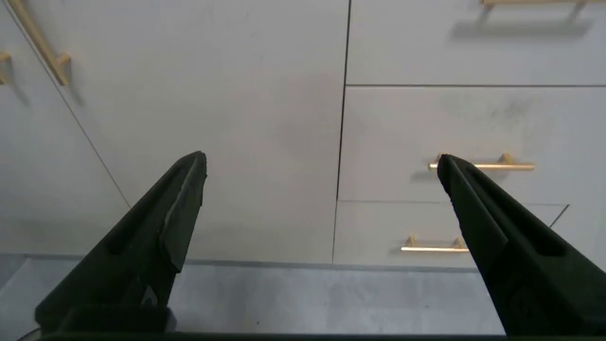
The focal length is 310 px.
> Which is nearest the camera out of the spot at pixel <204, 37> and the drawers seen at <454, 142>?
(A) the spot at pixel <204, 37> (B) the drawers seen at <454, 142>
(A) the spot at pixel <204, 37>
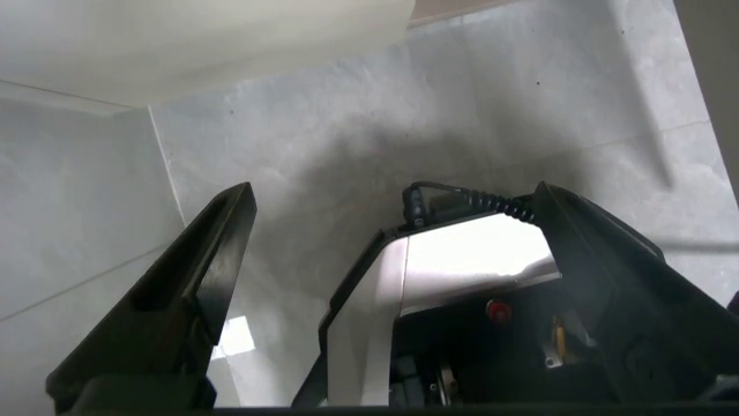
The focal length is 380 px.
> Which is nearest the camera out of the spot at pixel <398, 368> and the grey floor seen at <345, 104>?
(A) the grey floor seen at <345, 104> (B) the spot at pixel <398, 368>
(B) the spot at pixel <398, 368>
